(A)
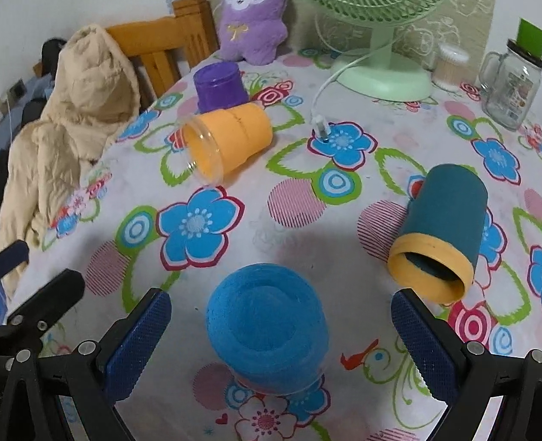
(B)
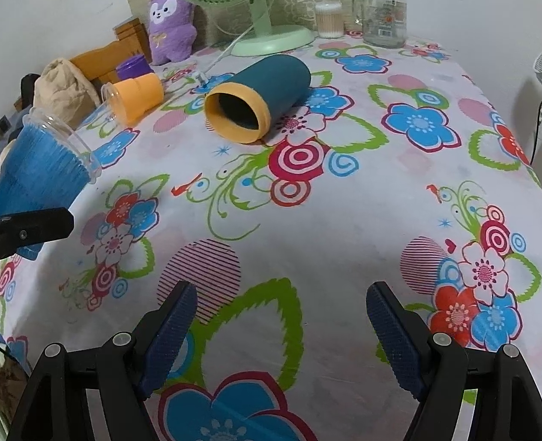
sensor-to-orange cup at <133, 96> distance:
0.296 metres
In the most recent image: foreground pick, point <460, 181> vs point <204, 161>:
point <460, 181>
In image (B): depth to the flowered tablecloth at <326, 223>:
0.168 metres
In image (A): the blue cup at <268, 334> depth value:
0.104 metres
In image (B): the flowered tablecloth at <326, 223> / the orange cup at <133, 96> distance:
0.309 metres
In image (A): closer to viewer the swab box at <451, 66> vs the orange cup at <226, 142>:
the orange cup
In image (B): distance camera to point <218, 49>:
0.495 metres
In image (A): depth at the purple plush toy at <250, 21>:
0.353 metres
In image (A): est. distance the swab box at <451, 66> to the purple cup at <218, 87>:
0.370 metres
